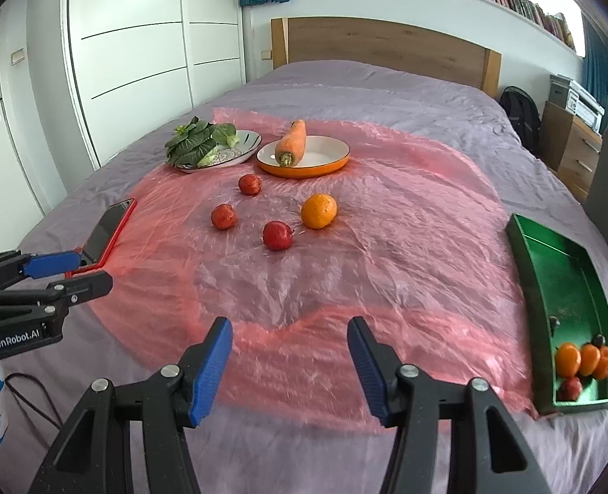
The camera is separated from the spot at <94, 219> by 0.35 metres.
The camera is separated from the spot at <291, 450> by 0.13 metres.
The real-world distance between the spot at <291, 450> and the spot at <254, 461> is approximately 0.03 metres.
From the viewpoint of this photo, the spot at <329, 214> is 0.29 metres away.
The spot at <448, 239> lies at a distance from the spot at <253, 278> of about 0.23 metres.
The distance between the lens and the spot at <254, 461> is 0.13 metres.
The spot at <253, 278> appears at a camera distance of 0.25 metres.
